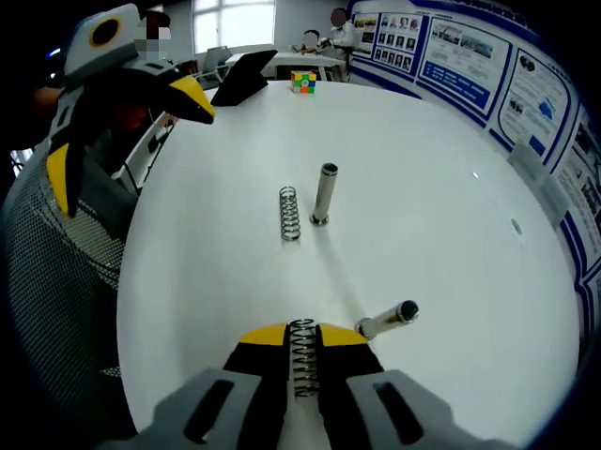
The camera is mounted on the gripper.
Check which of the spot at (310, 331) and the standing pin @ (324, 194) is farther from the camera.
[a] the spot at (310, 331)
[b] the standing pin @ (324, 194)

b

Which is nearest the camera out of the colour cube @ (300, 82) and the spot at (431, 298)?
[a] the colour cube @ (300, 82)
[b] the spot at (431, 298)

b

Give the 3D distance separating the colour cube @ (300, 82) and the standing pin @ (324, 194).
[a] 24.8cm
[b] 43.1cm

b

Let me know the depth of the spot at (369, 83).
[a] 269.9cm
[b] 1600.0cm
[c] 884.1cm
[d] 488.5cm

a

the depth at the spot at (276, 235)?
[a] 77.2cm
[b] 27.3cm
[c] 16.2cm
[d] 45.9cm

c

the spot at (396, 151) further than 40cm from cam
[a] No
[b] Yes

a

